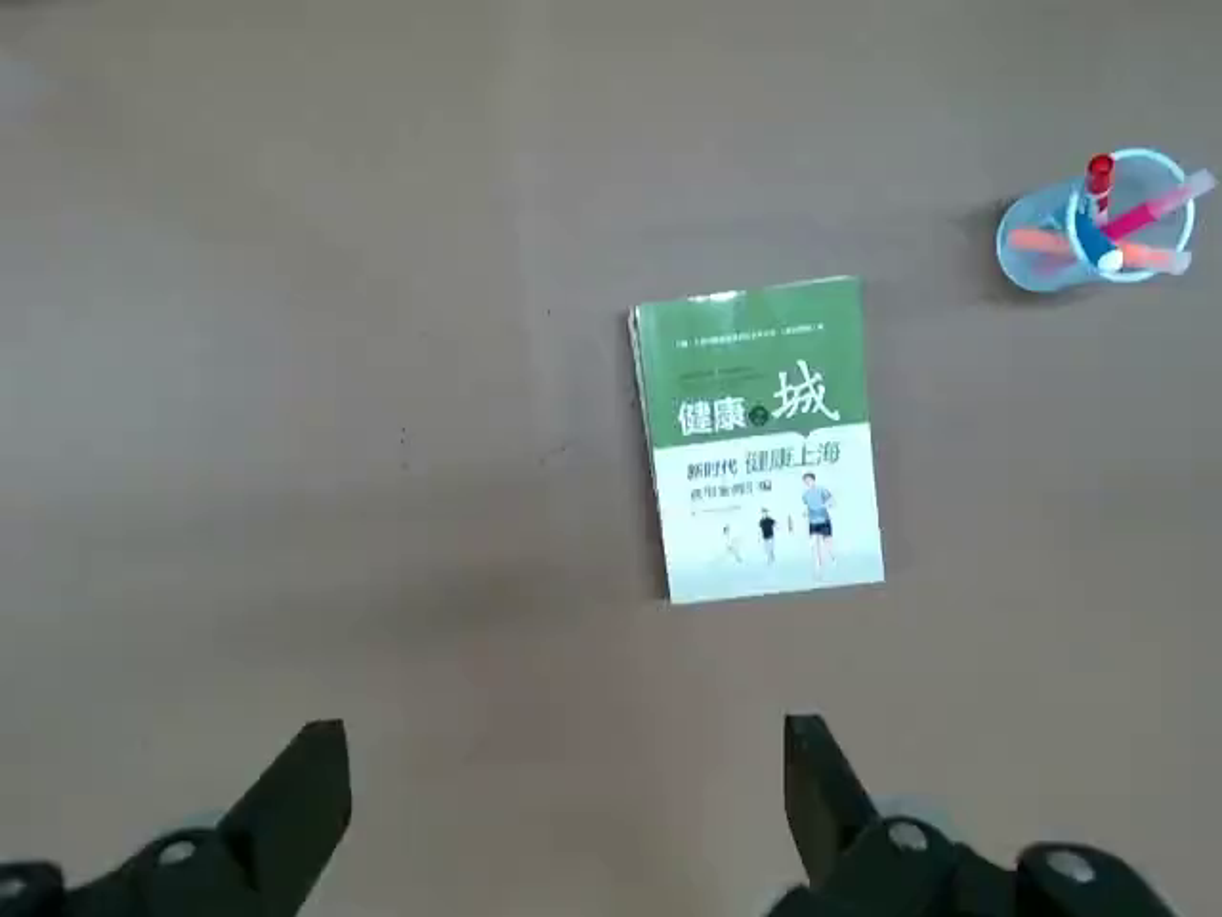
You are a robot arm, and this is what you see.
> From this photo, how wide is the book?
Approximately 174 millimetres
